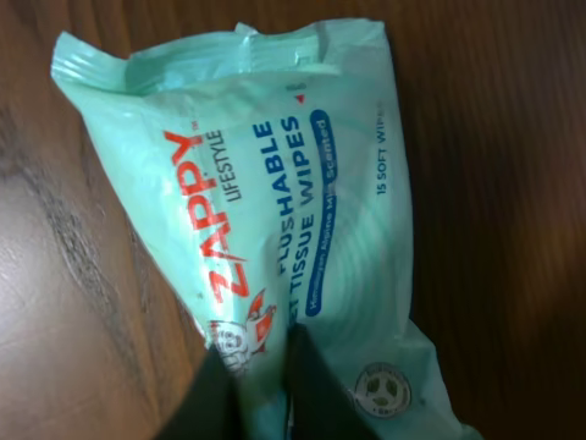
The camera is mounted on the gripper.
which one is more distant the point at (x=582, y=380) or the point at (x=170, y=121)
Answer in a sentence.
That would be the point at (x=582, y=380).
What's the depth of the point at (x=220, y=334) in this frame (mm)? Tell me briefly.
Estimated at 77 mm.
Where along the depth axis is the point at (x=314, y=290), counting from the camera (mm)? Tell me briefly.
Approximately 90 mm.
How much is the distance from the point at (x=582, y=380) to the point at (x=357, y=104) (mm)? Tell me briefly.
Approximately 122 mm.
distance camera the point at (x=537, y=388)
(Unit: mm) Answer in a sentence.
That's 136 mm.
depth of the point at (x=18, y=236)
(Unit: mm) Tell me briefly.
Maybe 98 mm.
how far between the point at (x=314, y=290) and the point at (x=537, y=388)
(Unit: mm) Tell me briefly.
Estimated: 95 mm.
At what distance from the camera does the point at (x=357, y=104) appear (mm)? Tell me briefly.
95 mm, roughly.
